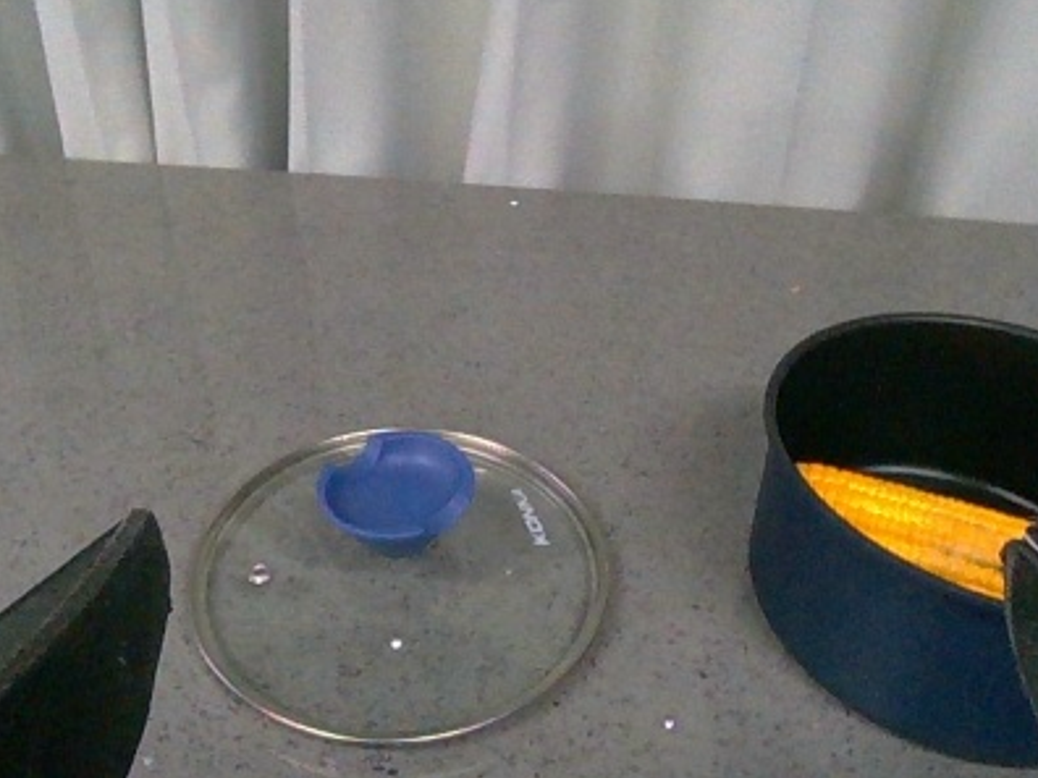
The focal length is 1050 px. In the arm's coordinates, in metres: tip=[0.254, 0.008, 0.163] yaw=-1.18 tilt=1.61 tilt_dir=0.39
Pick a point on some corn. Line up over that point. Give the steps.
Corn: at (950, 535)
Where the gripper would land: below the image
Gap right in the image: about 0.177 m
Gap up in the image: about 0.238 m
Image right, in the arm's axes = (cos(yaw), sin(yaw)) = (cos(-1.18), sin(-1.18)) = (0.381, -0.925)
Image up, in the arm's axes = (-sin(yaw), cos(yaw)) = (0.925, 0.381)
Move = gap right * image right + gap up * image up = 0.177 * (0.381, -0.925) + 0.238 * (0.925, 0.381) = (0.288, -0.073) m
Goal = tip + move = (0.254, 0.008) + (0.288, -0.073) = (0.542, -0.065) m
Length of the move = sqrt(0.288^2 + (-0.073)^2) = 0.297 m
Lined up before moving (within 0.02 m)? 0.297 >= 0.02, so no
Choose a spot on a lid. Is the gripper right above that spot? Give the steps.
Lid: at (404, 627)
Where the gripper would land: below the image
Gap right in the image: about -0.032 m
Gap up in the image: about 0.225 m
Image right, in the arm's axes = (cos(yaw), sin(yaw)) = (cos(-1.18), sin(-1.18)) = (0.381, -0.925)
Image up, in the arm's axes = (-sin(yaw), cos(yaw)) = (0.925, 0.381)
Move = gap right * image right + gap up * image up = -0.032 * (0.381, -0.925) + 0.225 * (0.925, 0.381) = (0.196, 0.115) m
Goal = tip + move = (0.254, 0.008) + (0.196, 0.115) = (0.450, 0.123) m
Length of the move = sqrt(0.196^2 + 0.115^2) = 0.227 m
Lined up (within 0.02 m)? 0.227 >= 0.02, so no
